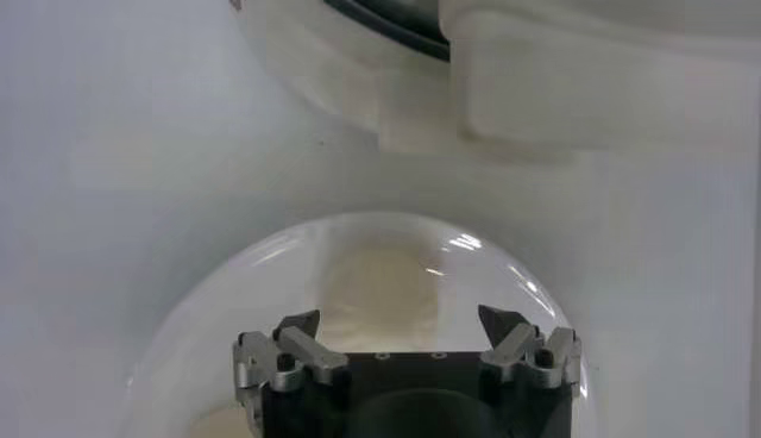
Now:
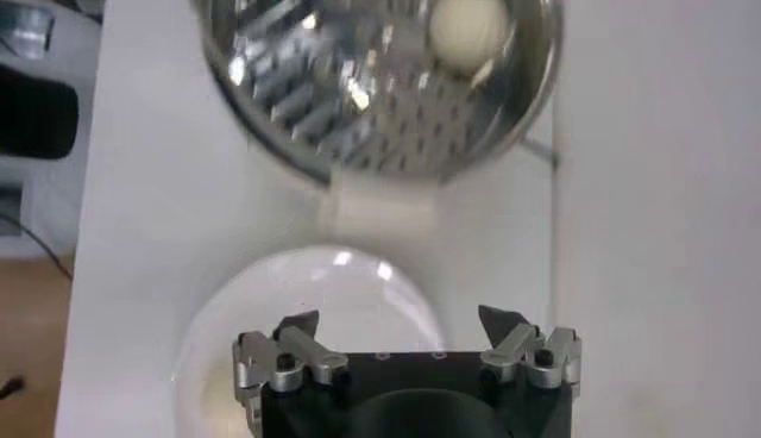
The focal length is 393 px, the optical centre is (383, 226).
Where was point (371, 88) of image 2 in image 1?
out of view
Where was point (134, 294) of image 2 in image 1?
[54, 296]
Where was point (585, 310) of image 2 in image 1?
out of view
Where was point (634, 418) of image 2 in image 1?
out of view
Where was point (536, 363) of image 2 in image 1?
on the gripper
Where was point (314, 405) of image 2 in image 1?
on the gripper
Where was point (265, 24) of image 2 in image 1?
out of view
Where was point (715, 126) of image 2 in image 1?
out of view
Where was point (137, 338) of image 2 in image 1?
[61, 372]
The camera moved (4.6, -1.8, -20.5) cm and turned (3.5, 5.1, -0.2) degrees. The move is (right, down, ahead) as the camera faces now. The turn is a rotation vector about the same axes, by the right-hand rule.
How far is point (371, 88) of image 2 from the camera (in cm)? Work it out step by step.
In image 1: out of view, so can't triangulate
Depth ≈ 35.5 cm
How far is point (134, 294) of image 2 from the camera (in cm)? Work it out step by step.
In image 1: (54, 296)
Lens distortion: small
With the camera's turn undone = (54, 296) rotated by (-3.5, -5.1, 0.2) degrees = (-16, 327)
Parallax in x = -16 − 134 = -150 px
Pixels from centre = -16 − 383 = -399 px
Depth = (focal length × move right − pixels from centre × move ahead) / parallax = (393 × 4.6 − (-399) × (-20.5)) / (-150) = (1807.8 − 8179.5) / (-150) = -6371.7 / (-150) = 42.5 cm
